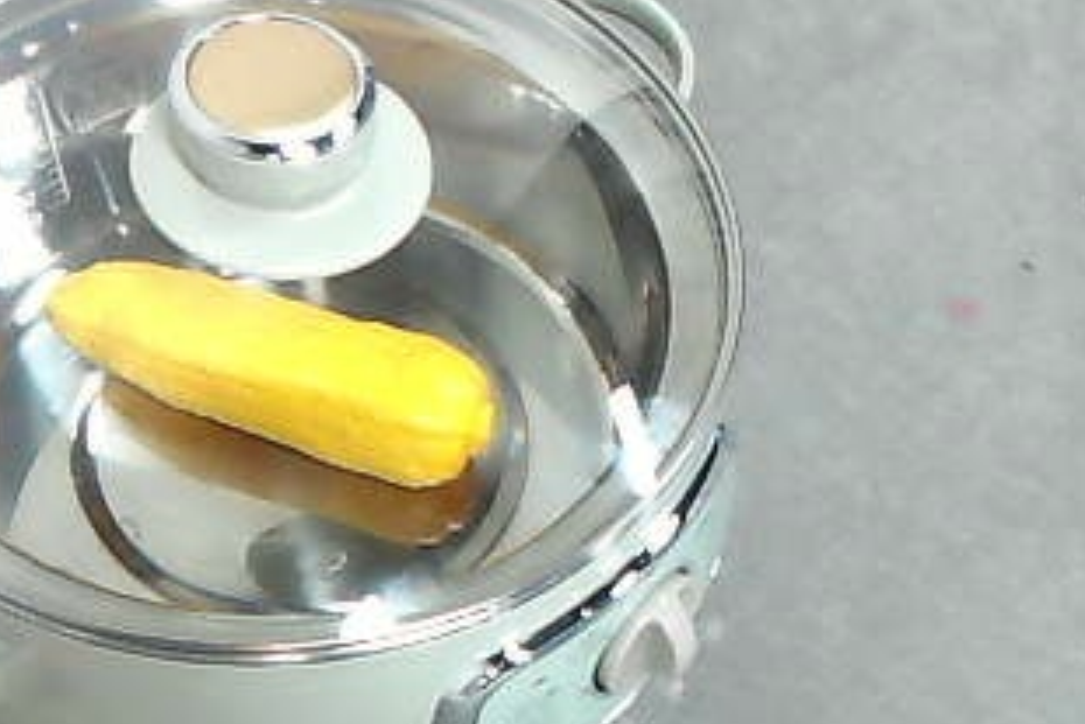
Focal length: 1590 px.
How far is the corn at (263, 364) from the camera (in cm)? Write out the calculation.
Real size ≈ 13.0 cm
Opposite edges: (49, 298), (491, 434)
Apparent size = √((491 - 49)² + (434 - 298)²) = 462 px
Distance from the camera = focal length × real size / apparent size = 1590 × 13.0 / 462 = 44.7 cm
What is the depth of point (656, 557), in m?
0.409
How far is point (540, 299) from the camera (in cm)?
50.9
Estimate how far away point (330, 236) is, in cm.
38.0
